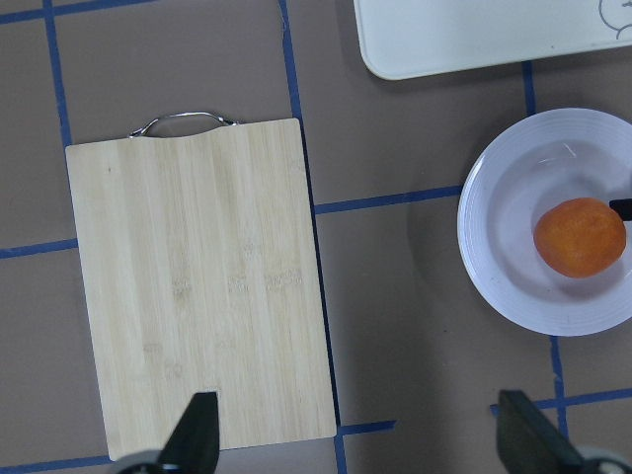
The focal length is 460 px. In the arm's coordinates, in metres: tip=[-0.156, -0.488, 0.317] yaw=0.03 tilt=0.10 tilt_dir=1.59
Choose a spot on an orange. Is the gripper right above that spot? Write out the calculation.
Orange: at (580, 234)
Spot straight below the gripper: (332, 290)
Offset right in the picture: about 0.225 m
Offset up in the picture: about 0.055 m
Picture right, in the arm's axes = (cos(yaw), sin(yaw)) = (cos(0.03), sin(0.03)) = (1.000, 0.030)
Picture up, in the arm's axes = (-sin(yaw), cos(yaw)) = (-0.030, 1.000)
Move = offset right * picture right + offset up * picture up = 0.225 * (1.000, 0.030) + 0.055 * (-0.030, 1.000) = (0.223, 0.062) m
Target = tip + move = (-0.156, -0.488) + (0.223, 0.062) = (0.067, -0.426) m
Length of the move = sqrt(0.223^2 + 0.062^2) = 0.231 m
Lined up (within 0.02 m)? 0.231 >= 0.02, so no
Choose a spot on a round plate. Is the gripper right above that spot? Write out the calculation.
Round plate: at (560, 155)
Spot straight below the gripper: (332, 290)
Offset right in the picture: about 0.231 m
Offset up in the picture: about 0.135 m
Picture right, in the arm's axes = (cos(yaw), sin(yaw)) = (cos(0.03), sin(0.03)) = (1.000, 0.030)
Picture up, in the arm's axes = (-sin(yaw), cos(yaw)) = (-0.030, 1.000)
Move = offset right * picture right + offset up * picture up = 0.231 * (1.000, 0.030) + 0.135 * (-0.030, 1.000) = (0.227, 0.142) m
Target = tip + move = (-0.156, -0.488) + (0.227, 0.142) = (0.071, -0.346) m
Length of the move = sqrt(0.227^2 + 0.142^2) = 0.268 m
Lined up (within 0.02 m)? 0.268 >= 0.02, so no
